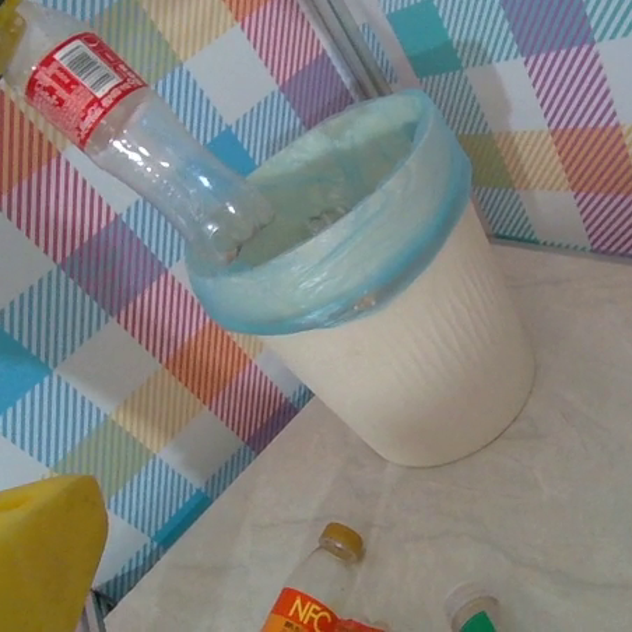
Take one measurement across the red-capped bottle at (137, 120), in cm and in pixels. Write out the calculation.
True size ~ 5.9 cm
Edge pixels: (97, 164), (160, 96)
Size in pixels = sqrt((160 - 97)**2 + (164 - 96)**2) = 93 px
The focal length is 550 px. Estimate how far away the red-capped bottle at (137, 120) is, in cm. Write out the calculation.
Distance from the camera = focal length * true size / size in pixels = 550 * 5.9 / 93 = 34.9 cm
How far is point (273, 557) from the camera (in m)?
0.591
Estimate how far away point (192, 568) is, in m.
0.641
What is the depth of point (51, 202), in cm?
59.7
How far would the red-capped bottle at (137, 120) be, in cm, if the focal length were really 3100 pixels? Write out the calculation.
Distance from the camera = focal length * true size / size in pixels = 3100 * 5.9 / 93 = 196.7 cm
